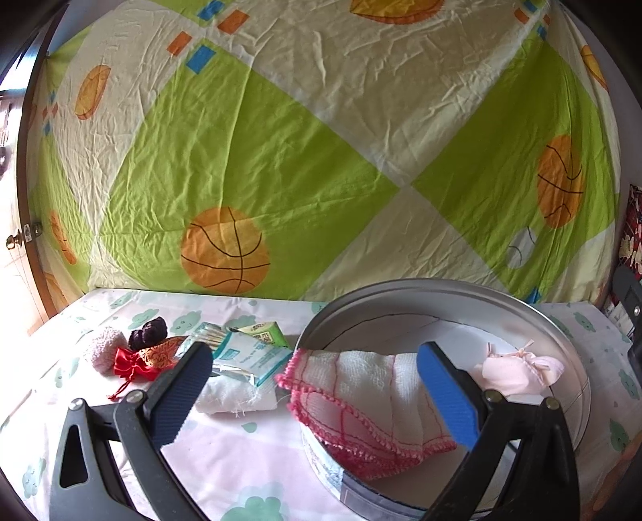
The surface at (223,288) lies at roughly 38.2cm from the camera.
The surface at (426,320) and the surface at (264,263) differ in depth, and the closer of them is the surface at (426,320).
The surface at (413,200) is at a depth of 28.5cm.
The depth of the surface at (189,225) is 31.9cm.
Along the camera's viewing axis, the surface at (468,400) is 6.1cm out.
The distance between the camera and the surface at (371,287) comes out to 27.2cm.
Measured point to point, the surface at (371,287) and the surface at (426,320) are 9.5cm apart.
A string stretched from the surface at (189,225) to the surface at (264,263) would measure 12.6cm.
